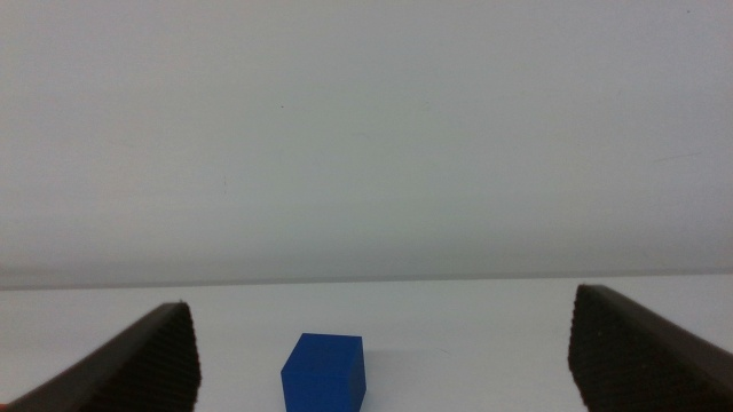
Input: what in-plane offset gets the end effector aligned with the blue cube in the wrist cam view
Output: 3.6 centimetres left, 16.9 centimetres down.
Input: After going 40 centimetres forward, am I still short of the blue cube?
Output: No.
